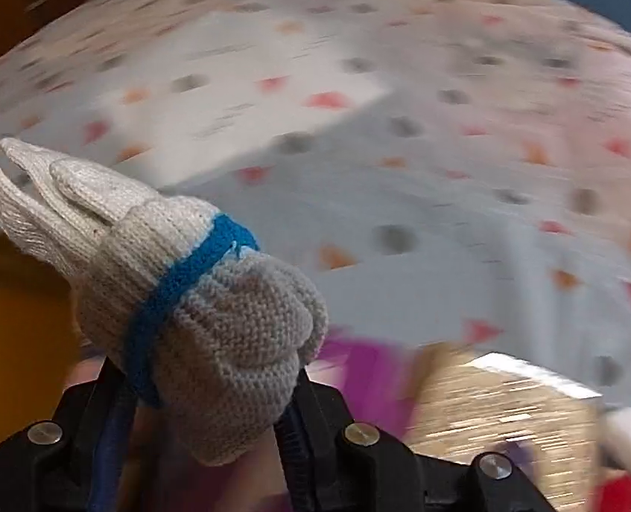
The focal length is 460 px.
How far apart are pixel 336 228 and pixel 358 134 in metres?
0.14

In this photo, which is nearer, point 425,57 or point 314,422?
point 314,422

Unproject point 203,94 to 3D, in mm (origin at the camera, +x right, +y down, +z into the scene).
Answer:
(-118, -178, 469)

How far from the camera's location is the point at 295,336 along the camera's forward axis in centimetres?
8.9

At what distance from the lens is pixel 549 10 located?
2.009ft

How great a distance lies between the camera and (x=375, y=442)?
88mm

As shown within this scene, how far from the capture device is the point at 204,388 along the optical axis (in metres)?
0.09

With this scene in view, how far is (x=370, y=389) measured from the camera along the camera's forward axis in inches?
6.48

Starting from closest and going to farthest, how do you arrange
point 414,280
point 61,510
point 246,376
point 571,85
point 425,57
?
point 61,510 → point 246,376 → point 414,280 → point 571,85 → point 425,57

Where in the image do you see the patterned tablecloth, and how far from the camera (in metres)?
(473, 152), 0.489 metres

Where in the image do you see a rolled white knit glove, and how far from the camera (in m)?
(182, 271), 0.087 m

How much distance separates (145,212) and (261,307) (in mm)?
31

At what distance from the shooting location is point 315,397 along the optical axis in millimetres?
96

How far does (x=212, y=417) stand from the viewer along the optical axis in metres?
0.09

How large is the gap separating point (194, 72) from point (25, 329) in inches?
13.52

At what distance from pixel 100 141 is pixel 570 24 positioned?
2.317 feet

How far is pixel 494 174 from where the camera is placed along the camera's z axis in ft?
1.52

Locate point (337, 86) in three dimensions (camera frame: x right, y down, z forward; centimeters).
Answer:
(3.2, -19.1, 49.9)

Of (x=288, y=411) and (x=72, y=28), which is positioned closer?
(x=288, y=411)
